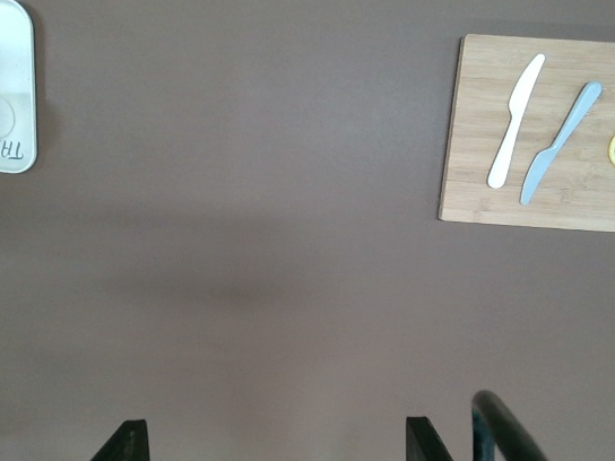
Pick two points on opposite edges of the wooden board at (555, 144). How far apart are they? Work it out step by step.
Actual size: about 23.9 cm
Edge pixels: (551, 226), (562, 40)
Size in the image = sqrt((562 - 551)^2 + (226 - 40)^2) = 186 px
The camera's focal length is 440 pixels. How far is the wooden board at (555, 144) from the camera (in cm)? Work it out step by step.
Distance = focal length * actual size / size in the image = 440 * 23.9 / 186 = 56.5 cm
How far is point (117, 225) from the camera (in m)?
0.623
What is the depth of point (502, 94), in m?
0.566
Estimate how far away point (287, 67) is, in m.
0.571
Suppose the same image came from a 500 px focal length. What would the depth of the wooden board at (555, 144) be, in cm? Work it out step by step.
Distance = focal length * actual size / size in the image = 500 * 23.9 / 186 = 64.2 cm
